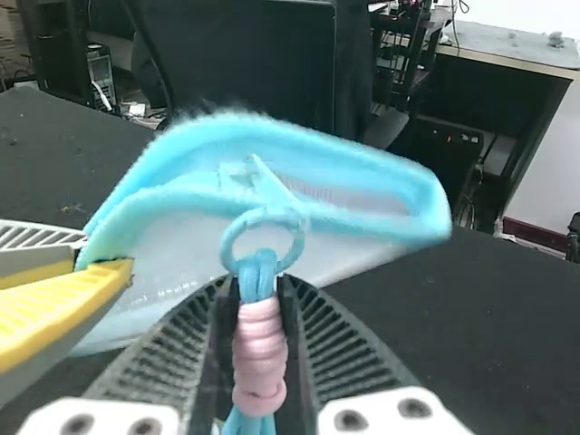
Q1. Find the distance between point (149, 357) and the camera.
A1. ~8.8 cm

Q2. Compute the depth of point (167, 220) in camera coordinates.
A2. ~12.9 cm

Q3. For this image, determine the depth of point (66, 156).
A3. ~47.5 cm

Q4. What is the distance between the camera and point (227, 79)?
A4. ~64.6 cm

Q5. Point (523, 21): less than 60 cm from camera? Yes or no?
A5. no

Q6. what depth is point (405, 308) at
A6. ~32.7 cm

